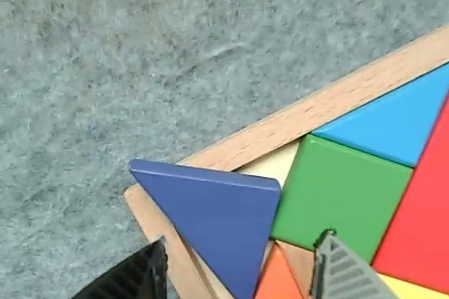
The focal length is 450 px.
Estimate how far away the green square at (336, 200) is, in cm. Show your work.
Real size ≈ 3.5 cm
Edges: (285, 184), (391, 219)
Apparent size = √((391 − 285)² + (219 − 184)²) = 112 px
Distance = focal length × real size / apparent size = 450 × 3.5 / 112 = 14.1 cm
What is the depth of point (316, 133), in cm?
14.2
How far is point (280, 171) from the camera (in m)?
0.151
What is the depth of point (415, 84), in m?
0.137
